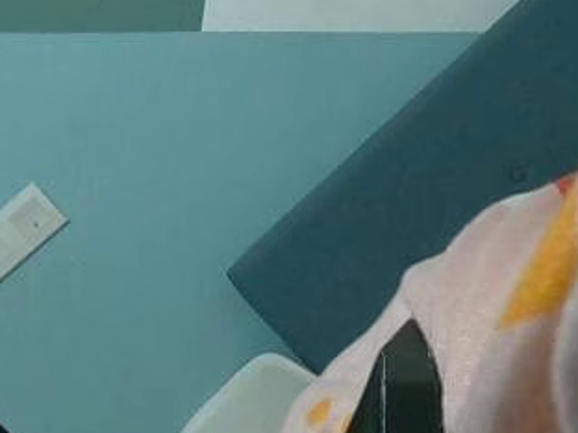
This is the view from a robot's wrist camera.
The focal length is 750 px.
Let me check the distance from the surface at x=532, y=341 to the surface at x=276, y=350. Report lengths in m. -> Somewhere around 1.040 m.
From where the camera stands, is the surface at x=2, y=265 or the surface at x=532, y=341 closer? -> The surface at x=532, y=341, by the look of it.
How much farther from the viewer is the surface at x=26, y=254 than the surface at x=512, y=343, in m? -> Around 1.088 m deeper.
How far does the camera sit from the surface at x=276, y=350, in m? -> Close to 1.082 m.
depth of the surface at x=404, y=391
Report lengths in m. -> It's 0.090 m away.
